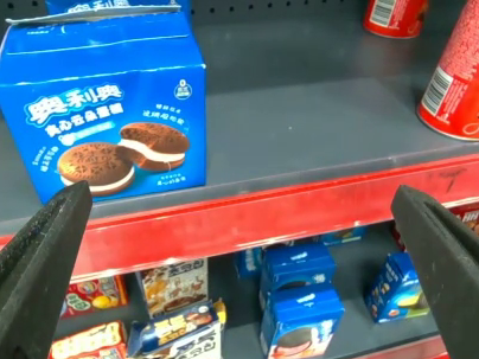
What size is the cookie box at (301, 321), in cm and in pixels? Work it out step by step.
True span ≈ 12.1 cm
Opposite edges: (260, 330), (342, 314)
Span in the image = √((342 - 260)² + (330 - 314)²) = 84 px
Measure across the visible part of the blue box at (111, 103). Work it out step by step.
True span ≈ 10.8 cm
Opposite edges: (5, 117), (204, 91)
Span in the image = √((204 - 5)² + (117 - 91)²) = 201 px
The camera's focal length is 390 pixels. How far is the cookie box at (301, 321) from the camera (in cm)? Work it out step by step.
Distance from the camera = focal length × true span / span in the image = 390 × 12.1 / 84 = 56.2 cm
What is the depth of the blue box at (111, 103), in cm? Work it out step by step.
Distance from the camera = focal length × true span / span in the image = 390 × 10.8 / 201 = 21.0 cm
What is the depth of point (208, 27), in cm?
45.8
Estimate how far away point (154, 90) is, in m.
0.212
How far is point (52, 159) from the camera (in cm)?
23.0
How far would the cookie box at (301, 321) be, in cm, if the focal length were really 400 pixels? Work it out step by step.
Distance from the camera = focal length × true span / span in the image = 400 × 12.1 / 84 = 57.6 cm
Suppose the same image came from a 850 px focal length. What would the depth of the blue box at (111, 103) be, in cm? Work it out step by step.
Distance from the camera = focal length × true span / span in the image = 850 × 10.8 / 201 = 45.7 cm
